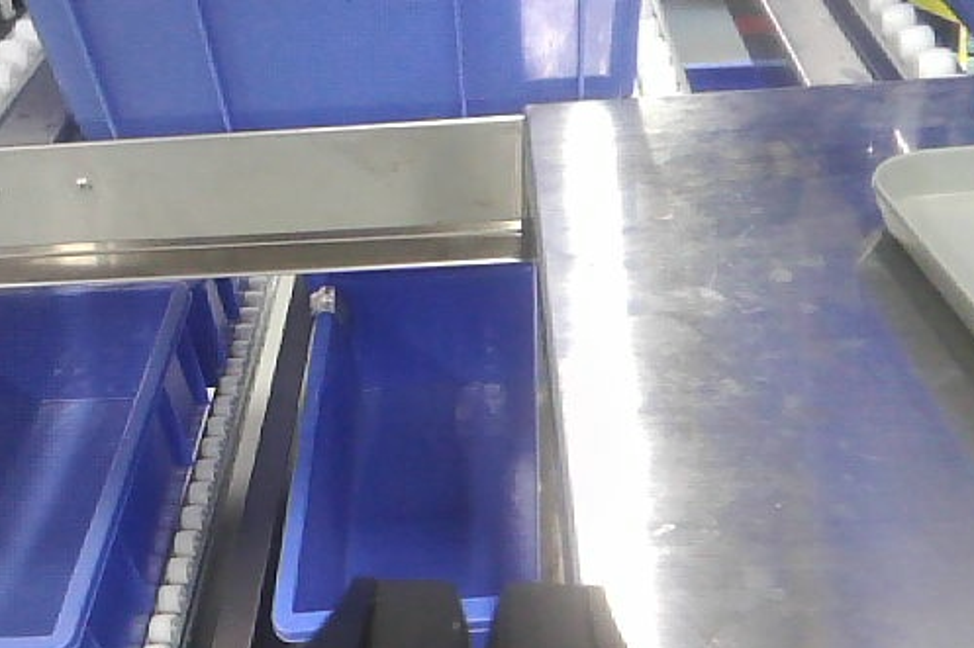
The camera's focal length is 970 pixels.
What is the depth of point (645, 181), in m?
0.435
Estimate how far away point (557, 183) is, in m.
0.440
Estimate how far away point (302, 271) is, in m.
0.612
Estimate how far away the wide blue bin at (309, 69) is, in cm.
52.3
